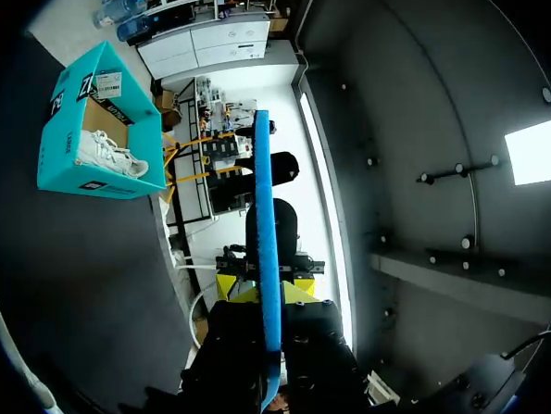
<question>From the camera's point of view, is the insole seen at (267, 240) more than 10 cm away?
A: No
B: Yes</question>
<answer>A: No</answer>
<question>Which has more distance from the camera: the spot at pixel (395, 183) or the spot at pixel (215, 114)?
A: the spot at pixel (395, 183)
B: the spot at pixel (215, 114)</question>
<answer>B: the spot at pixel (215, 114)</answer>
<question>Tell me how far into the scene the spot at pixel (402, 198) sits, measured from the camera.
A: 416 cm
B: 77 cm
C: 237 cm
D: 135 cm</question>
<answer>C: 237 cm</answer>
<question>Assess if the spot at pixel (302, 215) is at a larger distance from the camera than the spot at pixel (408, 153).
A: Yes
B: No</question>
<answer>A: Yes</answer>
